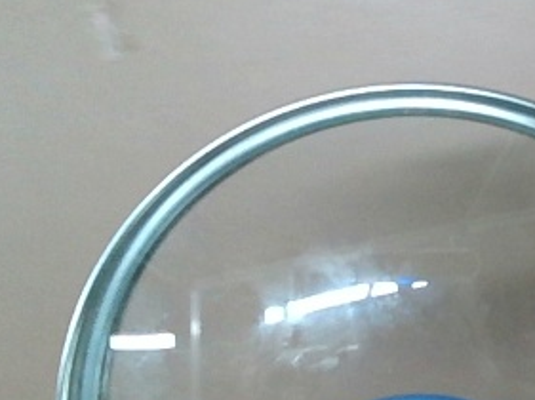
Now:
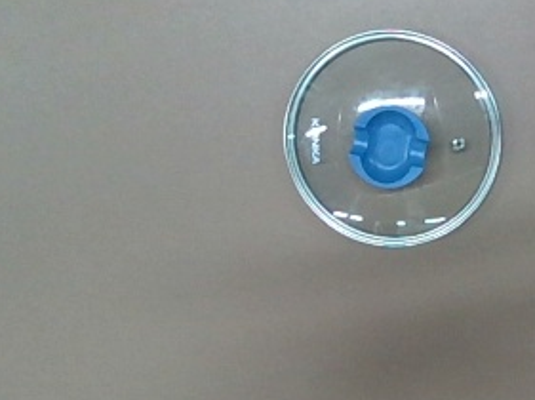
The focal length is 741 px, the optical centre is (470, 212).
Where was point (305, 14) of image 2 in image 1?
[13, 143]
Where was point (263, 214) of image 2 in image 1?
out of view
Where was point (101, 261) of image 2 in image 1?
out of view
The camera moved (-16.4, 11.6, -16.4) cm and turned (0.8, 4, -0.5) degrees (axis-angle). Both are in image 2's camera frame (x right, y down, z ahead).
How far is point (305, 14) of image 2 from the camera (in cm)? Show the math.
Match in image 1: (13, 143)
Lens distortion: too large to triangulate
Depth by eye ≈ 56.6 cm
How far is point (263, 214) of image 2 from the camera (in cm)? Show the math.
Match in image 1: out of view, so can't triangulate
Depth by eye ≈ 59.6 cm
